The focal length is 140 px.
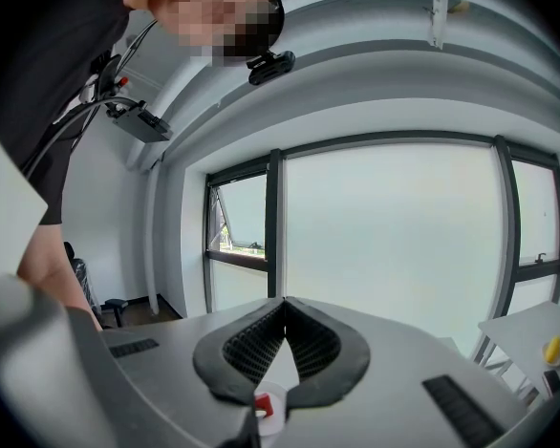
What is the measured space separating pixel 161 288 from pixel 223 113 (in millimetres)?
2299

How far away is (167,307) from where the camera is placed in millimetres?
1640

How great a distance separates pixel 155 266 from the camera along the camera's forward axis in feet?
5.228

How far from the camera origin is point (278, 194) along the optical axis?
1014 mm

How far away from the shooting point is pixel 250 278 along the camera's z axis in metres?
1.216

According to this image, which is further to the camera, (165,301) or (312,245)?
(165,301)

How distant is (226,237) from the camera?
1.649 m

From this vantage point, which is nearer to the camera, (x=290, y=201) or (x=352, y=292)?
(x=352, y=292)

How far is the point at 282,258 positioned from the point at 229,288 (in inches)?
29.20

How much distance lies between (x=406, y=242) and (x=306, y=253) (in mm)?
637

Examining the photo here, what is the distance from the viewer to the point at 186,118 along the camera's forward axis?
2.654ft

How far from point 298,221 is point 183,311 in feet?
5.304

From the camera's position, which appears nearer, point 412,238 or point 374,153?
point 412,238

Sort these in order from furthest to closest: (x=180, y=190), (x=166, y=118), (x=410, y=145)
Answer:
(x=166, y=118) → (x=180, y=190) → (x=410, y=145)

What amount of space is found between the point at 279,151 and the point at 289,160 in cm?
10.4

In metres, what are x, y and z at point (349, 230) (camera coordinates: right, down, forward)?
(0.428, 0.041, 0.839)

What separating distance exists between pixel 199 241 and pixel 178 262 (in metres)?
0.313

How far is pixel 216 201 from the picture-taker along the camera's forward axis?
5.066ft

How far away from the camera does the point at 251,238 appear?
149.3cm

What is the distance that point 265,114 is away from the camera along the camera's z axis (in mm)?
772

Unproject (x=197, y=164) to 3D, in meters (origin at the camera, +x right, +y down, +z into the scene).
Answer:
(-0.788, -0.564, 1.220)

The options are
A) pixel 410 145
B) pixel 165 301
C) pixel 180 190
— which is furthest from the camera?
pixel 165 301

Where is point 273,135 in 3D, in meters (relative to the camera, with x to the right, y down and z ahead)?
(-0.042, -0.564, 0.834)
